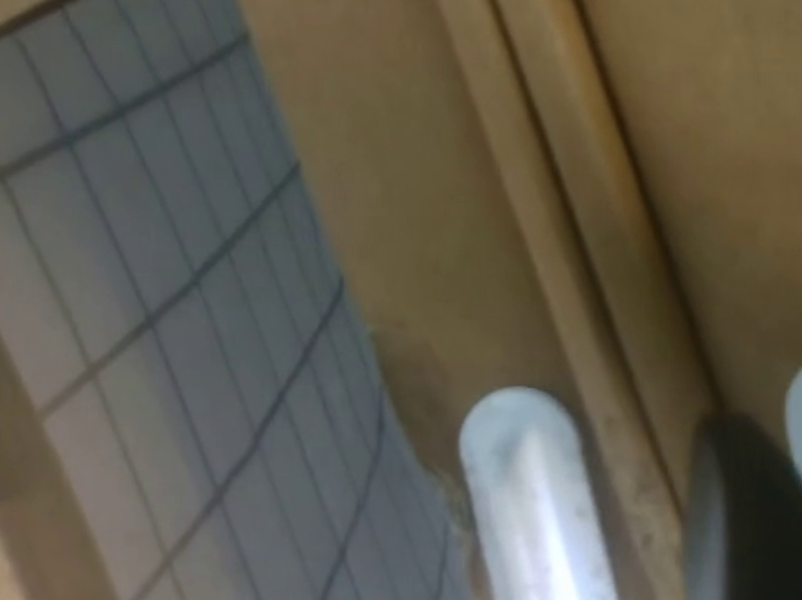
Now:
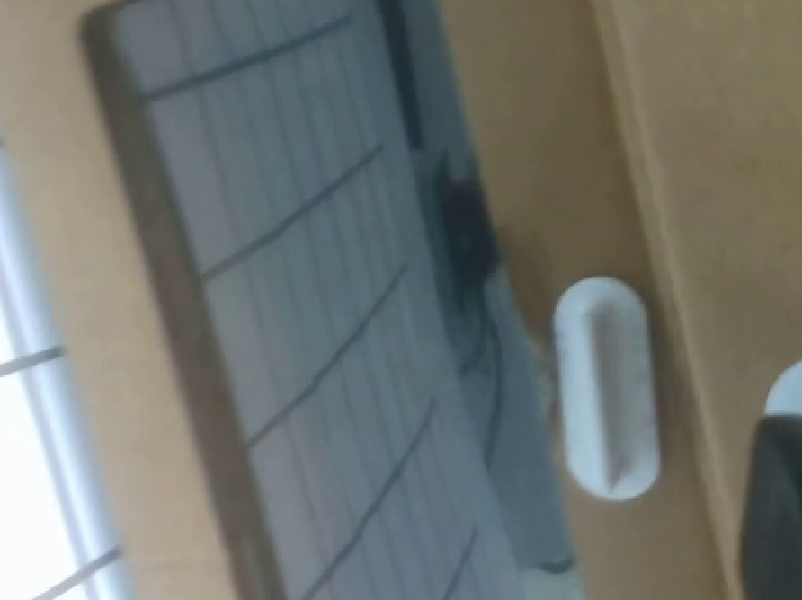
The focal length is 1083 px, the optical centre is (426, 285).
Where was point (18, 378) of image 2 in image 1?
out of view
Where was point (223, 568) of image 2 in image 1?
out of view
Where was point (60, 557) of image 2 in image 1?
out of view
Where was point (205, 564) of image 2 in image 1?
out of view
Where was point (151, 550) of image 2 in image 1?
out of view
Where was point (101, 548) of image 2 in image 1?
out of view
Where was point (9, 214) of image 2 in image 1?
out of view
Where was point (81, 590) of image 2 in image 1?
out of view
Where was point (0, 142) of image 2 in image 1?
out of view
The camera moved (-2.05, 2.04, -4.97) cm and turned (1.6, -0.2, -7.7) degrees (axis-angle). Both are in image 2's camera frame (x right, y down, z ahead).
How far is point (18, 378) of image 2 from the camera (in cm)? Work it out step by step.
Match in image 1: out of view, so can't triangulate
Estimated depth ≈ 24.2 cm
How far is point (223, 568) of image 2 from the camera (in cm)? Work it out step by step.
Match in image 1: out of view, so can't triangulate
Estimated depth ≈ 23.6 cm
